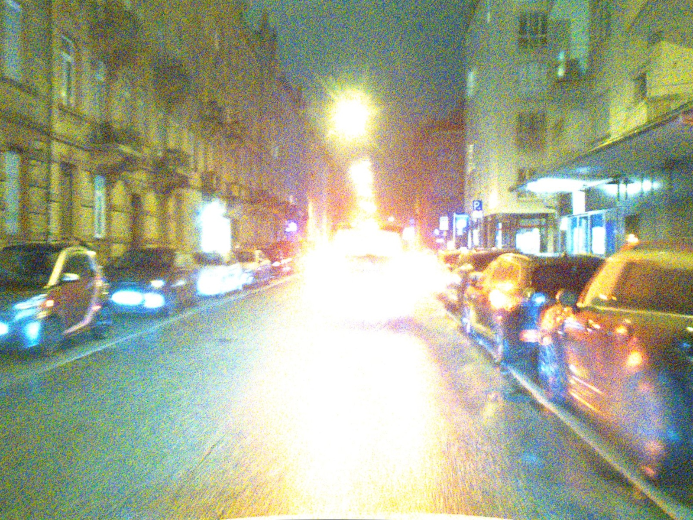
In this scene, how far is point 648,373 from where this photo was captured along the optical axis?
5.13m

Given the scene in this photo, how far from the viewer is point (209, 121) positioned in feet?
120

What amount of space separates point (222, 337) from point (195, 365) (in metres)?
2.88

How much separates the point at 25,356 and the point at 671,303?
8361 mm

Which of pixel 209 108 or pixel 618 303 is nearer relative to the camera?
pixel 618 303

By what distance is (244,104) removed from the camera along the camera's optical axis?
4861 cm

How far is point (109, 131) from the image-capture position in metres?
22.3

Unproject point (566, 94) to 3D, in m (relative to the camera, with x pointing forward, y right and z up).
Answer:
(24.33, 7.60, 5.46)

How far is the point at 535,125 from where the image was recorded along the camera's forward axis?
1621 inches

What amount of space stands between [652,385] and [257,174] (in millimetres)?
50591

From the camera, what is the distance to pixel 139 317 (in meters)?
15.0

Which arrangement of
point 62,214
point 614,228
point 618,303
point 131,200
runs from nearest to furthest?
point 618,303 < point 62,214 < point 614,228 < point 131,200

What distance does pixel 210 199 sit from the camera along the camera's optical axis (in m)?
34.4

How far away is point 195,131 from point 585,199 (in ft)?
66.6

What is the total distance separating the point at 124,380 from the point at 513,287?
4.93 metres

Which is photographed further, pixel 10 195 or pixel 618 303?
pixel 10 195

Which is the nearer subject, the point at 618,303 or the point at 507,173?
the point at 618,303

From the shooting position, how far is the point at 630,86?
19.1 meters

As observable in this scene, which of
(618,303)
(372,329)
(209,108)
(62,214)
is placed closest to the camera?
(618,303)

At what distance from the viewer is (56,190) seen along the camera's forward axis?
1993 centimetres

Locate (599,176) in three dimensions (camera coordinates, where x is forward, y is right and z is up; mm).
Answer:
(22376, 8020, 2526)

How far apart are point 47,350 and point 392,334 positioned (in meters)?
5.69

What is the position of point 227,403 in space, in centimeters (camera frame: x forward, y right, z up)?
(682, -116, -133)
